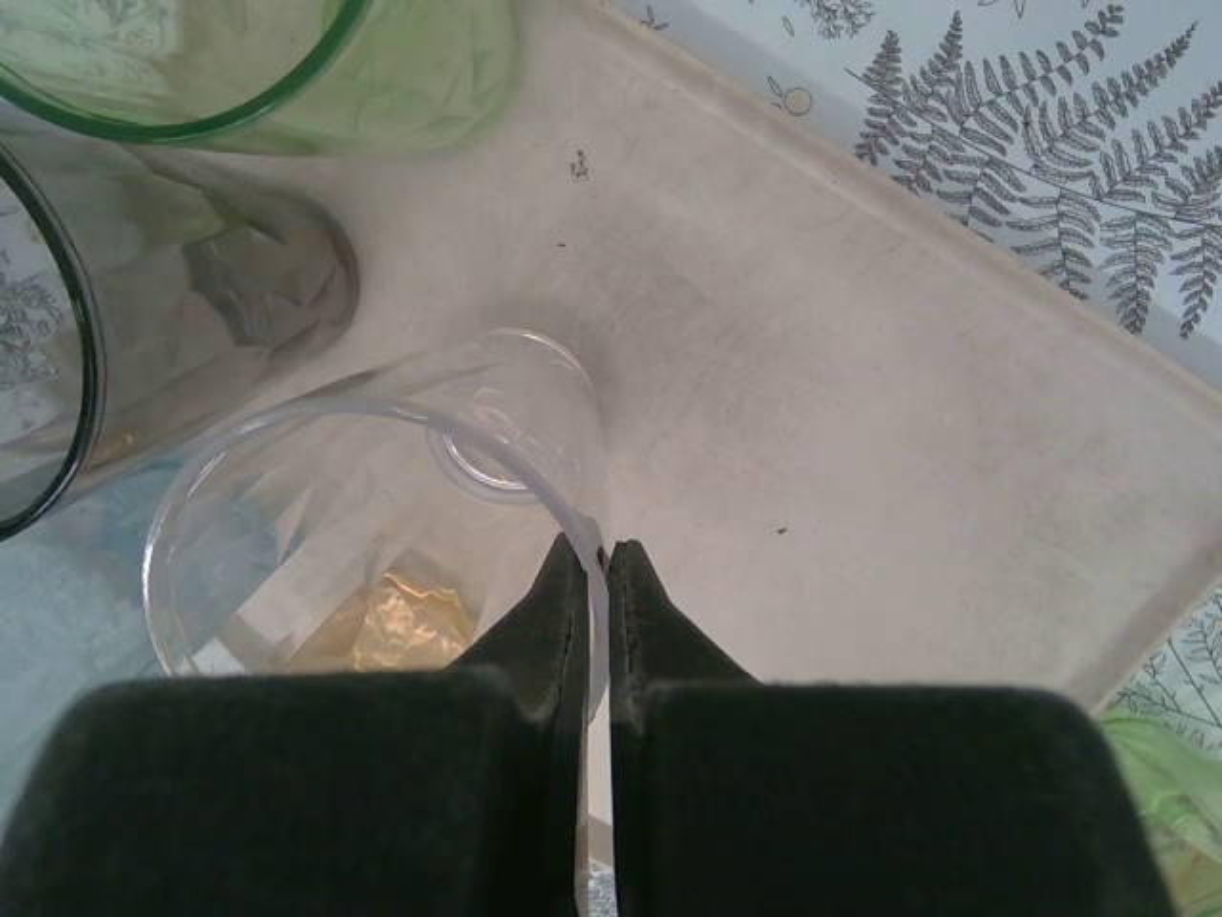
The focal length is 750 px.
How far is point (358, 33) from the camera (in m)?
0.11
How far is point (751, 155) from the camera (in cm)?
23.4
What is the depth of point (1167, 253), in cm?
23.5
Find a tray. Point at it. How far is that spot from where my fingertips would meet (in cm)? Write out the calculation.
Where the fingertips would meet: pixel (606, 552), depth: about 14.9 cm
Tray: pixel (860, 423), depth: about 25.4 cm
Ahead = object depth - fingertip depth = 25.4 - 14.9 = 10.5 cm
Right of the fingertips: about 8.5 cm
Down from the fingertips: about -3.0 cm
Total distance = sqrt(ahead^2 + right^2 + down^2) = sqrt(10.5^2 + 8.5^2 + (-3.0)^2) = 13.8 cm
